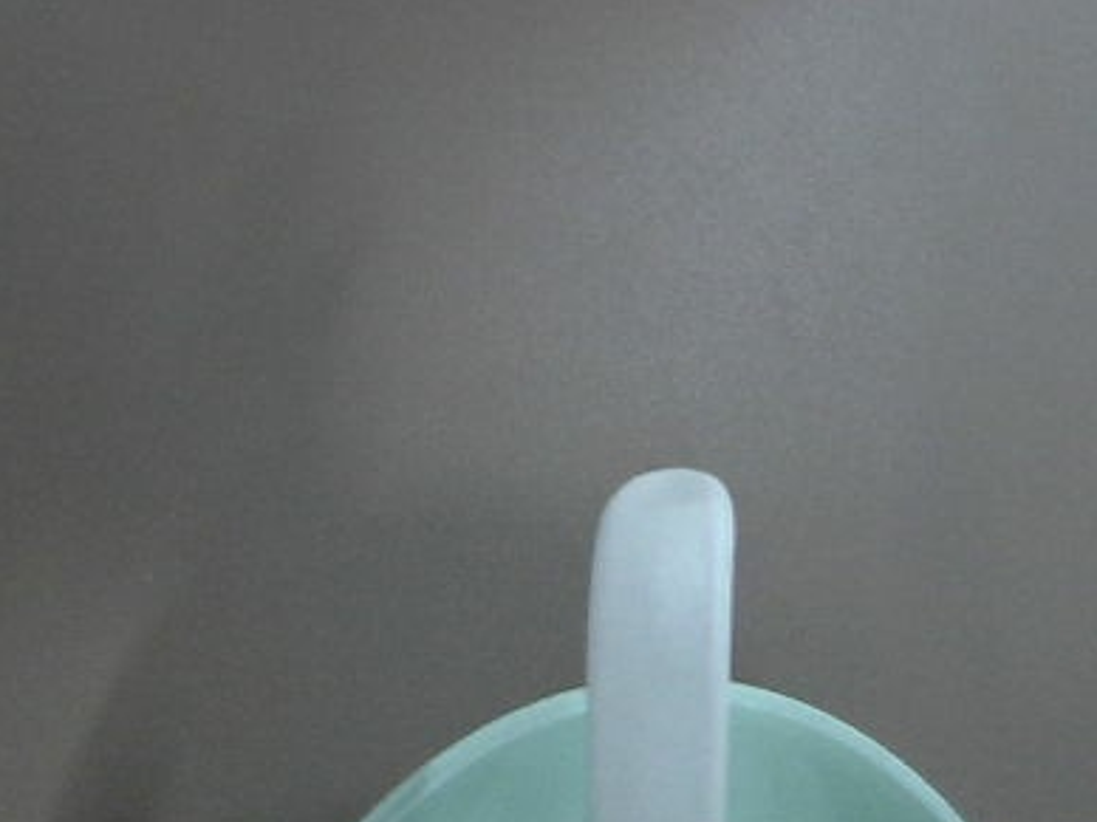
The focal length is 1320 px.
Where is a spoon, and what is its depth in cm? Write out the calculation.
Pixel: (668, 673)
Endpoints: (585, 683), (729, 687)
Size in the image = √((729 - 585)² + (687 - 683)²) = 144 px
Real size ≈ 1.8 cm
Depth = focal length · real size / size in the image = 1320 · 1.8 / 144 = 16.5 cm
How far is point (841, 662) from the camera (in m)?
0.269
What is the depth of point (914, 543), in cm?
28.5
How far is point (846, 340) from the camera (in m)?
0.297
